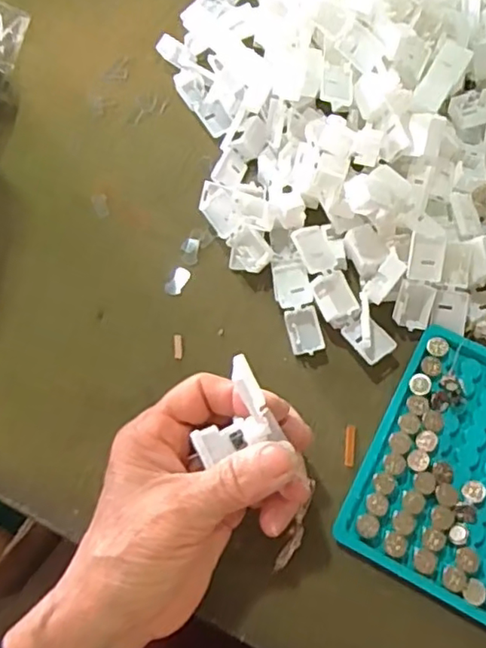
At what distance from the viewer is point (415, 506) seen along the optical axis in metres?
0.303

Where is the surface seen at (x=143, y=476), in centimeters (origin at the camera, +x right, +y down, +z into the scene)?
(-4.4, 6.7, 26.6)

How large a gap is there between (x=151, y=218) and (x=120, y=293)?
54mm

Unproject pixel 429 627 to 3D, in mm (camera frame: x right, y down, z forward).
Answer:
(90, 147, 290)

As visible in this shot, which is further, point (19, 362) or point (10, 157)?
point (10, 157)

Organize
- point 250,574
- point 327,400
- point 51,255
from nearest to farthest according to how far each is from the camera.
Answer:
point 250,574 → point 327,400 → point 51,255

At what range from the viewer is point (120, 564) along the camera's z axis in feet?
0.817

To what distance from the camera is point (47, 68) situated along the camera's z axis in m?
0.433

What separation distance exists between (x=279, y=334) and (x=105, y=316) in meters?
0.106

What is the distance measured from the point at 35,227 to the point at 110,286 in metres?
0.067

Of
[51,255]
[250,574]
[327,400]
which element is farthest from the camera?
[51,255]

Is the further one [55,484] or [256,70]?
[256,70]

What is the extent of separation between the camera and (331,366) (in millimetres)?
341

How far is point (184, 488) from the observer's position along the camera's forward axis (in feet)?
0.839

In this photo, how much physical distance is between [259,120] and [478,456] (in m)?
0.245

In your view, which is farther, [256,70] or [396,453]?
[256,70]

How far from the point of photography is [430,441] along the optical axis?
31.2cm

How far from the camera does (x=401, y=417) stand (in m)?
0.319

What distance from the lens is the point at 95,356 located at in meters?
0.350

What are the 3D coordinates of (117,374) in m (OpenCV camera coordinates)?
(-0.073, 0.029, 0.347)

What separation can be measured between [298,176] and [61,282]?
160 mm

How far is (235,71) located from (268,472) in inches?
10.72

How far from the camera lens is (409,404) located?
1.054 ft
